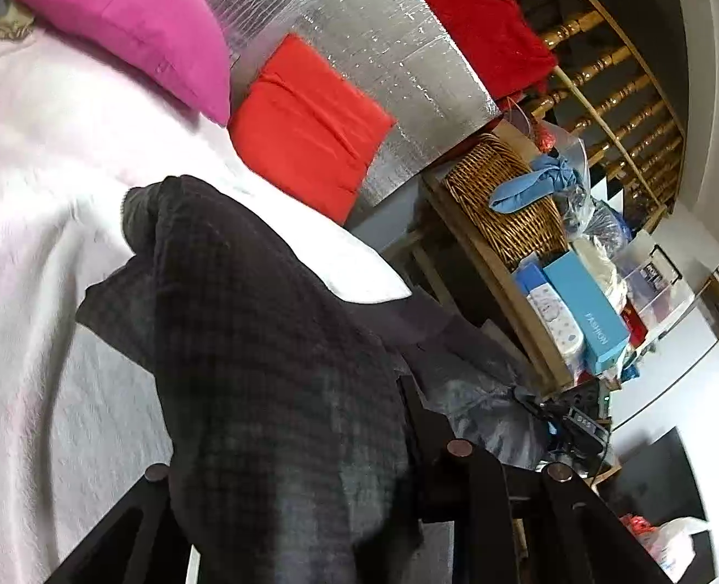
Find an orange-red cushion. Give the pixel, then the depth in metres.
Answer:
(307, 126), 0.696 metres

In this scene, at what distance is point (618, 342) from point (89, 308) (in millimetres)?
920

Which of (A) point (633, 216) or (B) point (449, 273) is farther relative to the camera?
(A) point (633, 216)

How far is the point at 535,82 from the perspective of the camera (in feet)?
2.823

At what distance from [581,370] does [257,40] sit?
1212mm

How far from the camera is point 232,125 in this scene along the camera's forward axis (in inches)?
23.53

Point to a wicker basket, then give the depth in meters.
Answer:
(530, 229), 0.795 meters

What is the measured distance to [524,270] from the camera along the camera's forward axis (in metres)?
0.822

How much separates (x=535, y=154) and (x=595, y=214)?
57.4 centimetres

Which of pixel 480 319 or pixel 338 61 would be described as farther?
pixel 480 319

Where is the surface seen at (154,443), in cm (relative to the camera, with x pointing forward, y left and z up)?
(17.3, 13.5, -9.9)

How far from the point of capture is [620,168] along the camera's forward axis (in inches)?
51.91

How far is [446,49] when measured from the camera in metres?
0.737

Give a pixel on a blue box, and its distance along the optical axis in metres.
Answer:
(588, 312), 0.707 metres

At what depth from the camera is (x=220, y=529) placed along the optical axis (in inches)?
1.77

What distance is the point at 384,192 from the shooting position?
3.506 feet

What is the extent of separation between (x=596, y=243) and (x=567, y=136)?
30.8 centimetres

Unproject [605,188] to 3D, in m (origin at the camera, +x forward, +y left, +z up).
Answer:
(1.359, -1.308, 0.557)

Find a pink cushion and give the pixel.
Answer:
(137,22)

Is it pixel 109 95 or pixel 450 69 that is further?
pixel 450 69

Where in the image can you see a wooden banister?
[605,63]

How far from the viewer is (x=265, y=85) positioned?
0.624m
